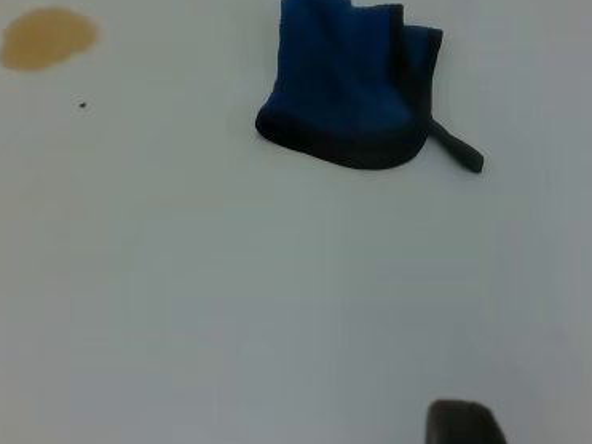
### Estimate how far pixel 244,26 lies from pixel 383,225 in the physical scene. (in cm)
17.0 cm

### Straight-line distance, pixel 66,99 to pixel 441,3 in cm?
24.7 cm

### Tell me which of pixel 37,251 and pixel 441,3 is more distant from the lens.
pixel 441,3

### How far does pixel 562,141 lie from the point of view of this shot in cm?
57.3 cm

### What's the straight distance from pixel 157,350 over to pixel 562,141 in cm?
26.3 cm

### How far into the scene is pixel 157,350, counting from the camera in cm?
51.0 cm

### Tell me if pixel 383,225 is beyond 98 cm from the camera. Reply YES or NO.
NO

